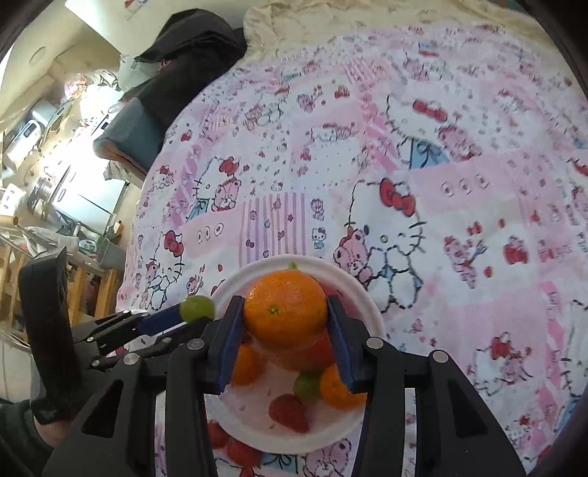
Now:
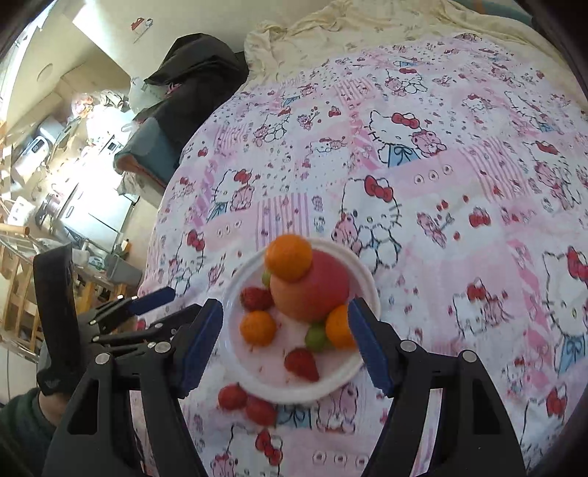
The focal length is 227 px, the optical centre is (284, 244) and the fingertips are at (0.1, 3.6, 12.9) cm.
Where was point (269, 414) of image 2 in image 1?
[252, 457]
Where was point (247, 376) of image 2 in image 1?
[227, 413]
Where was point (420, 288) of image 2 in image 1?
[439, 338]
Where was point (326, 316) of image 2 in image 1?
[320, 371]
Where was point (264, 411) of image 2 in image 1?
[247, 454]
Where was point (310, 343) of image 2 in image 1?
[299, 391]
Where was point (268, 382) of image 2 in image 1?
[250, 424]
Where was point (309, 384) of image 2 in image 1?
[297, 434]
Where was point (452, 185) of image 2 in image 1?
[488, 203]
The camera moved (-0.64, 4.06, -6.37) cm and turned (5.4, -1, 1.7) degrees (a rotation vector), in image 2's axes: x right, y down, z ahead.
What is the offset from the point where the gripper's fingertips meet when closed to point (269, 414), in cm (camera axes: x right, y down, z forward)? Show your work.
Same point in image 1: (252, 457)
Lens distortion: too large to triangulate
Depth by eye: about 18.7 cm
Right of the camera: about -1.6 cm
Down from the camera: about 17.7 cm
Offset = (right, down, depth) - fingertips = (-1.6, 17.7, 18.7) - (0.1, 3.6, 12.9) = (-1.7, 14.1, 5.8) cm
Between the fingers? no
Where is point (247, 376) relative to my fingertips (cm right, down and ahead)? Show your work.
Same point in image 1: (227, 413)
Lens distortion: too large to triangulate
Depth by eye: about 22.3 cm
Right of the camera: about -4.3 cm
Down from the camera: about 15.0 cm
Offset = (right, down, depth) - fingertips = (-4.3, 15.0, 22.3) - (0.1, 3.6, 12.9) = (-4.4, 11.4, 9.4) cm
Between the fingers? no
